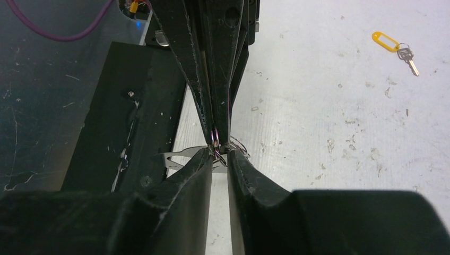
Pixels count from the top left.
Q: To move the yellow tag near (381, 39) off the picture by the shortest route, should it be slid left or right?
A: right
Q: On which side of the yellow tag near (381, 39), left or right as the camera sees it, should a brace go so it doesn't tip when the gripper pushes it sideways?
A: right
